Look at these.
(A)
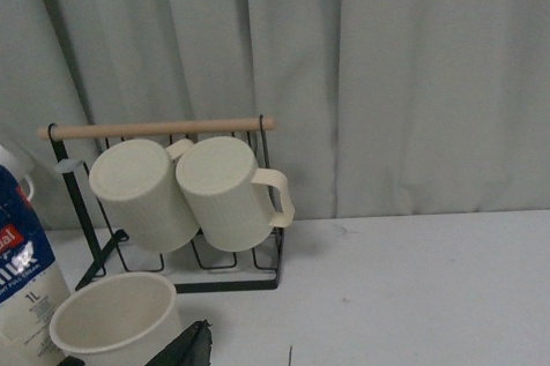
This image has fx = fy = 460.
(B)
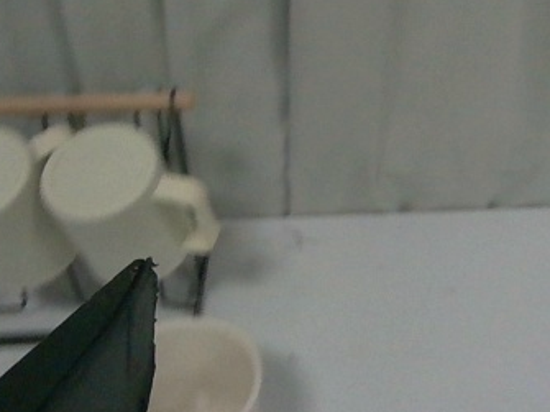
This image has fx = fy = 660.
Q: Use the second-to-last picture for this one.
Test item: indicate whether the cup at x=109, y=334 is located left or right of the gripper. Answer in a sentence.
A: That's left.
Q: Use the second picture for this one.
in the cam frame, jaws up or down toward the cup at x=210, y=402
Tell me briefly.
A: Down from the camera's view.
